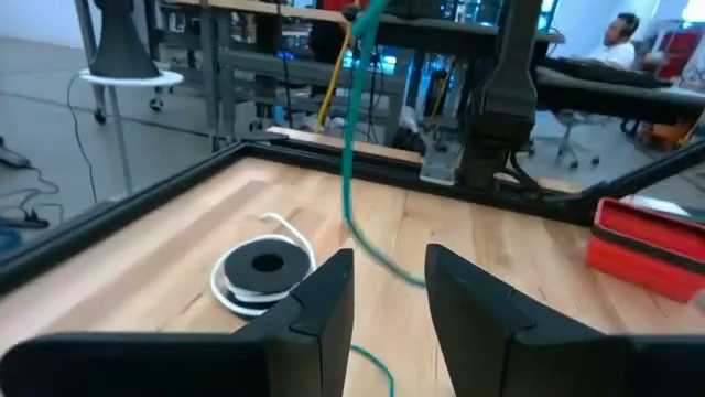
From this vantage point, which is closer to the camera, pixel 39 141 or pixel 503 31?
pixel 503 31

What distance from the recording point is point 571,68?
0.78m

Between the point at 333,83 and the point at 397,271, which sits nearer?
the point at 397,271

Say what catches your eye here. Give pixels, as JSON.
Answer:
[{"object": "teal cord", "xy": [348, 165]}]

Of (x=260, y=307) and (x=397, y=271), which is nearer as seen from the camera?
(x=260, y=307)

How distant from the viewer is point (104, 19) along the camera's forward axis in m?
1.41

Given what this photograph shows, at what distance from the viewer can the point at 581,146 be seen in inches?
153.44

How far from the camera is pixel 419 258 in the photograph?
38.0cm

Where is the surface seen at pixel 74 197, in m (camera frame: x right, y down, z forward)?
(-1.413, -0.021, 1.775)

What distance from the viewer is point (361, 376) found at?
246 millimetres

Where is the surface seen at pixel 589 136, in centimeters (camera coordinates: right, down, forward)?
(290.5, -81.4, 437.9)

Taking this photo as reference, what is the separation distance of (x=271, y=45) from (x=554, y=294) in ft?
8.04

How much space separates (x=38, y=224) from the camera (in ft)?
5.07

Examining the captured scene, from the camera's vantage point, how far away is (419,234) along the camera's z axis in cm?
42.5

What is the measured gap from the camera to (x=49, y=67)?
12.401 feet

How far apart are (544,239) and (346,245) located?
25.8 cm

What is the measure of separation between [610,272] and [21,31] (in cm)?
601.4

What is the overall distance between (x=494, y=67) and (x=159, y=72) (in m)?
1.62
